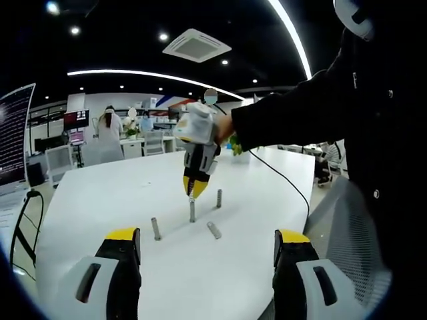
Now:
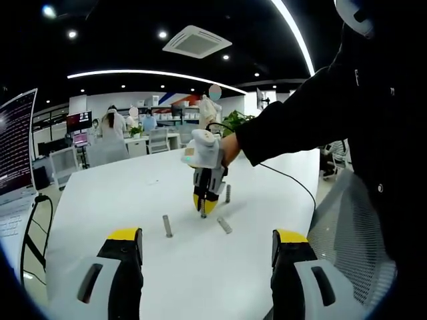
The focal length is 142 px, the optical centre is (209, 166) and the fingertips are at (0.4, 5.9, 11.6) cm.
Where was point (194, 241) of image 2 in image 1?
[185, 244]
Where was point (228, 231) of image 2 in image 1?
[218, 237]
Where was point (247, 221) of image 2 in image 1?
[238, 226]
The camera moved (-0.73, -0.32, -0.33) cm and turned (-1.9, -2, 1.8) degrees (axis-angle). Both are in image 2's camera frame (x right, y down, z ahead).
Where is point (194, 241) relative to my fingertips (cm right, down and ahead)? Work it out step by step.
In image 1: (185, 244)
Lens distortion: too large to triangulate
Depth ≈ 27.3 cm
Right of the camera ≈ -3.2 cm
Down from the camera ≈ 16.3 cm
Offset = (right, down, depth) - fingertips = (-3.2, 16.3, 27.3) - (0.4, 5.9, 11.6) = (-3.6, 10.4, 15.7) cm
Between the fingers? no
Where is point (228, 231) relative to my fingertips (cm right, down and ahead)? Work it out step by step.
In image 1: (218, 237)
Lens distortion: small
Without the rotation = (218, 237) rotated by (1.9, 2, -1.8) degrees = (225, 231)
Disparity in x = 225 - 228 = -3 px, too small to triangulate
Depth ≈ 29.9 cm
Right of the camera ≈ 4.4 cm
Down from the camera ≈ 15.1 cm
Offset = (right, down, depth) - fingertips = (4.4, 15.1, 29.9) - (0.4, 5.9, 11.6) = (4.0, 9.2, 18.3) cm
Between the fingers? no
